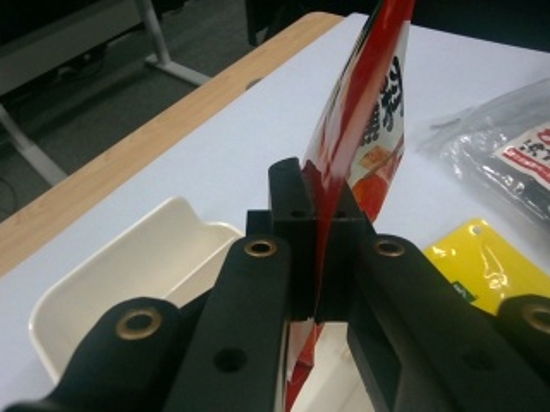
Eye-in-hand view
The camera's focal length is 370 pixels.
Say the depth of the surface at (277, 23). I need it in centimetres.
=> The surface at (277, 23) sits about 152.3 cm away.
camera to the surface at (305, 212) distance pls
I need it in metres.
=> Close to 0.087 m.
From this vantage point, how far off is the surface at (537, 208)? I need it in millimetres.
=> The camera is 316 mm from the surface at (537, 208).
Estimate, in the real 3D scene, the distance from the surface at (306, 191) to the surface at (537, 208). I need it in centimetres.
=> I get 30.8 cm.
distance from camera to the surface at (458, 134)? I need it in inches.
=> Its depth is about 15.8 in.
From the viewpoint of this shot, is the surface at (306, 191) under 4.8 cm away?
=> No.
